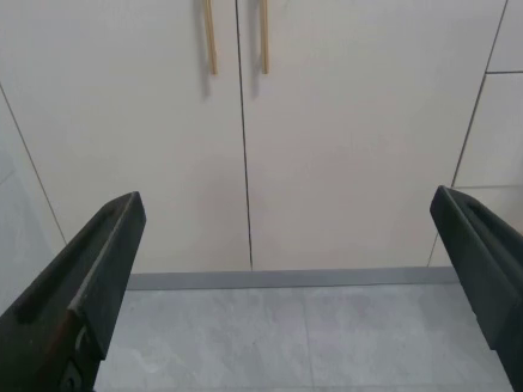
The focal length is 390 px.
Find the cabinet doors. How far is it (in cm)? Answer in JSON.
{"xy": [237, 120], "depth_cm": 69.4}
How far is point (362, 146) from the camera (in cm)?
72.6
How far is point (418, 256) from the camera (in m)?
0.894
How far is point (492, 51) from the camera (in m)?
0.623
